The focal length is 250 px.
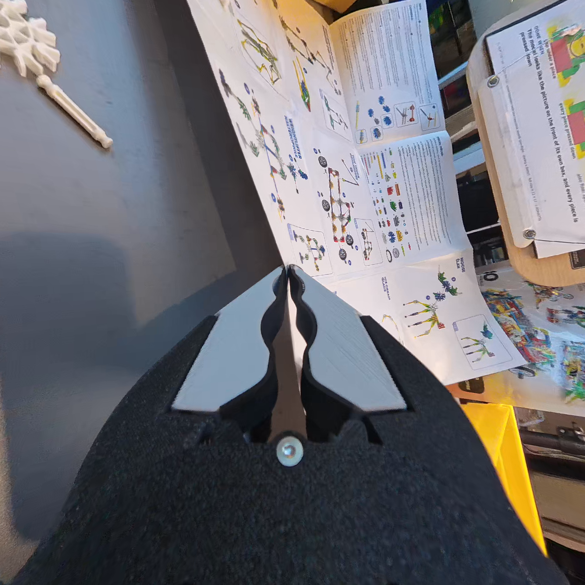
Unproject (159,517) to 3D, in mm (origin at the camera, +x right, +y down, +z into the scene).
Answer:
(-23, 39, 43)

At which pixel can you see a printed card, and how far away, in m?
[538, 142], 0.299 m

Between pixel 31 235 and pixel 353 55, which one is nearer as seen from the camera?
pixel 31 235

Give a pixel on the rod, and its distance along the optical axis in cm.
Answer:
[74, 112], 12.2 cm

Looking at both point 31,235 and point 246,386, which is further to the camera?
point 31,235

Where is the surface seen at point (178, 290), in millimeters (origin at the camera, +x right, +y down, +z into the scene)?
(-69, -1, 147)

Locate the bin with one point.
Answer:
(503, 459)

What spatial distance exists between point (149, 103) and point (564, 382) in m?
0.513

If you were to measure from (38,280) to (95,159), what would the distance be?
6.8 centimetres

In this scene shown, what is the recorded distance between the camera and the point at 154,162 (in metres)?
0.151

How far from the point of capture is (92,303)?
0.117 metres

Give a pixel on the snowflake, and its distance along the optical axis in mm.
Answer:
[28, 41], 113 mm

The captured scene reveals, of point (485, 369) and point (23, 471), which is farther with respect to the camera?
point (485, 369)

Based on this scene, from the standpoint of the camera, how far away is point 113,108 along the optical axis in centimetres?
13.9

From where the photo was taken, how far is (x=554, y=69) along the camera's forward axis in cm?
28.8

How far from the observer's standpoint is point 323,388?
0.069 metres

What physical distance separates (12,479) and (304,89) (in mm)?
387

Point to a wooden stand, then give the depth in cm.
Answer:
(493, 189), 32.9 cm

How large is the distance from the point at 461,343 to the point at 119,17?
1.598ft

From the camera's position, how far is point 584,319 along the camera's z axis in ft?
1.087

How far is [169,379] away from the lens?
7.1 centimetres

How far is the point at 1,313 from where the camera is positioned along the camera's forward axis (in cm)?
9.7
